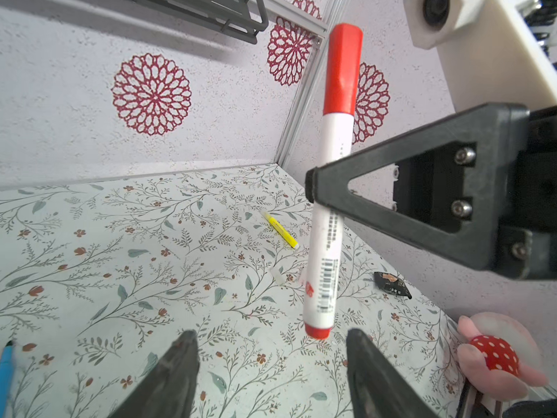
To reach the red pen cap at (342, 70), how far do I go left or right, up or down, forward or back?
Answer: Right 1.3 in, then up 3.5 in, then forward 2.7 in
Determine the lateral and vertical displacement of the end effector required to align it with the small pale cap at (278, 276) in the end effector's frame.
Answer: Right 0.4 in, then down 9.9 in
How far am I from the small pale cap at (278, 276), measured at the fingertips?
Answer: 15.7 in
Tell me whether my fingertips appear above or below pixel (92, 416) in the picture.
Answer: Above
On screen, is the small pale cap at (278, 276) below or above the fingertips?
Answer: Above
